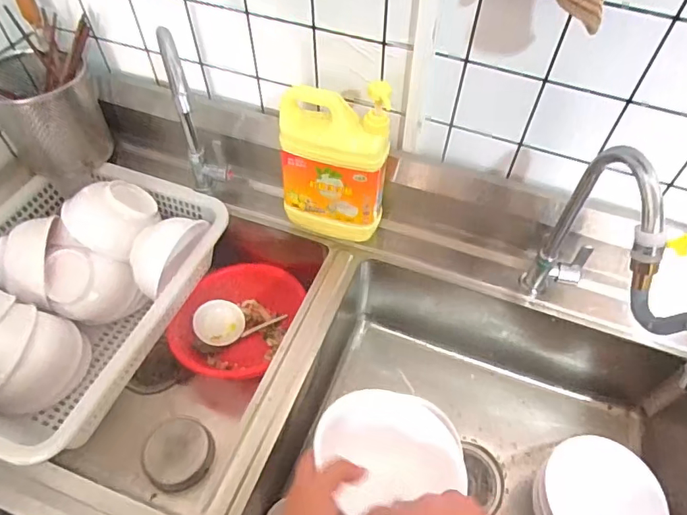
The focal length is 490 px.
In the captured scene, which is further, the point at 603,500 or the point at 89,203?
the point at 89,203

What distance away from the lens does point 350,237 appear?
0.746 metres

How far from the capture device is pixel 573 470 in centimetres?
61.3

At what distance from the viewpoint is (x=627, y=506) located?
1.959 ft

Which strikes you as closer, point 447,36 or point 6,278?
point 447,36

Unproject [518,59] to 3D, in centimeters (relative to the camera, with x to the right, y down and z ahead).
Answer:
(21.6, -24.4, 59.4)

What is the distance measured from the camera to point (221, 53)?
77.3 cm

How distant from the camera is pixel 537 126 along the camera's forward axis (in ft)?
2.109

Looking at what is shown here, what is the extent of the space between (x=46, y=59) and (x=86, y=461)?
64.6cm

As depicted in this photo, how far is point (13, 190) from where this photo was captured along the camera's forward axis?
0.818 metres

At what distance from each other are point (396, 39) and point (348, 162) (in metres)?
0.171

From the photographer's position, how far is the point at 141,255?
756 millimetres

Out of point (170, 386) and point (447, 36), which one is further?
point (170, 386)

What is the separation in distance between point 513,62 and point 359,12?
8.12 inches

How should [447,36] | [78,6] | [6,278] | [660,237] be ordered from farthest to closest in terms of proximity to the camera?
[78,6] → [6,278] → [447,36] → [660,237]

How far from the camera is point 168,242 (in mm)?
745

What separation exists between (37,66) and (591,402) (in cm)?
110.9

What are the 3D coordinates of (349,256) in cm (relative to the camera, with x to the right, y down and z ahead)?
(1.0, -0.2, 75.0)

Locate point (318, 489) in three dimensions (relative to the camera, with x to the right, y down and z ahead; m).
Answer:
(-0.020, 0.193, 0.408)

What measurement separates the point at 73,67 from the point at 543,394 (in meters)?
0.948

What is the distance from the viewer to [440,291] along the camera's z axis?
2.507 ft

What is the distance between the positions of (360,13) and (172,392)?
659 mm

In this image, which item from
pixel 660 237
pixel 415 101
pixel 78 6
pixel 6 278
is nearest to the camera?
pixel 660 237
